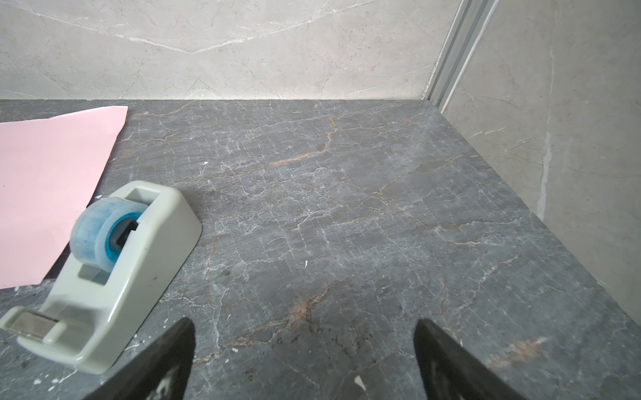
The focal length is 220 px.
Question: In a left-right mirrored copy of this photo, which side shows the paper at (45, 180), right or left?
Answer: right

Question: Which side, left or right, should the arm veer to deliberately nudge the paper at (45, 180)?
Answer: left

